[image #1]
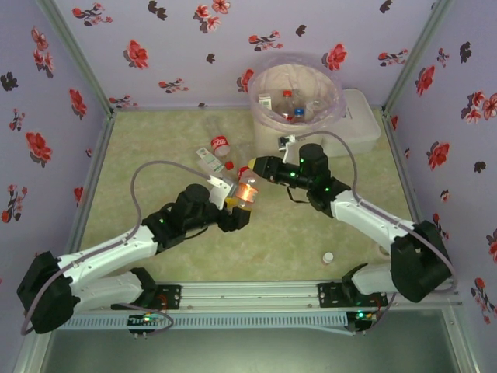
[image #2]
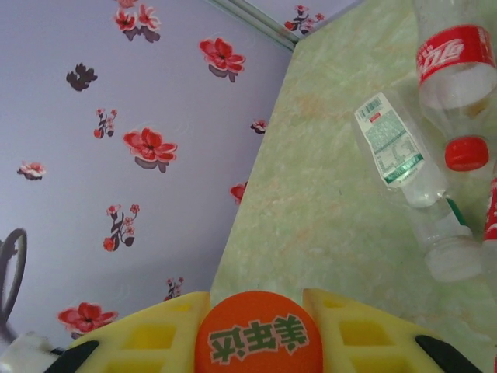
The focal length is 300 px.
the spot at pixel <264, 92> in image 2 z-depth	77.1 centimetres
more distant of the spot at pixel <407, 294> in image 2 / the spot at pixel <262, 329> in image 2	the spot at pixel <407, 294> in image 2
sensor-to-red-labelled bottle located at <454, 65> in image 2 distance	26.0 centimetres
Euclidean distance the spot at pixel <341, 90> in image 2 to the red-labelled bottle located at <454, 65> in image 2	24.2 centimetres
